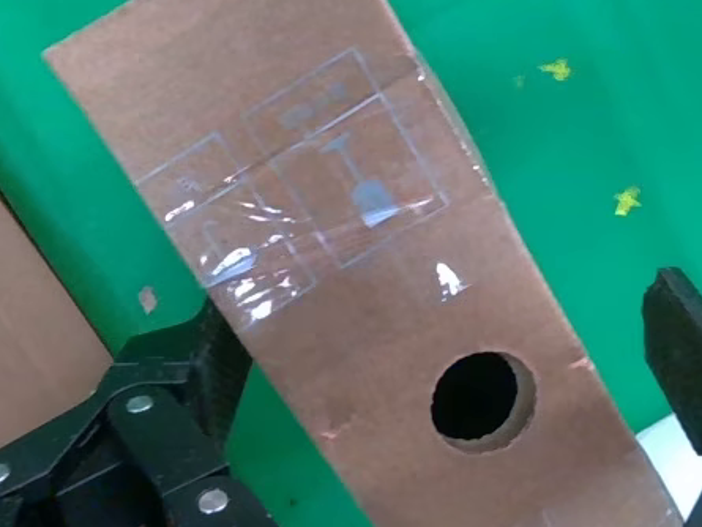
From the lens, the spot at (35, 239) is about 357 mm away.
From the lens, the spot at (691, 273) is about 387 mm away.
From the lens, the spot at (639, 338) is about 395 mm away.
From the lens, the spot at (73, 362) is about 336 mm away.
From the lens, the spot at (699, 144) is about 368 mm away.
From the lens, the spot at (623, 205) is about 374 mm away.
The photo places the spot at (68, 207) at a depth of 355 mm.
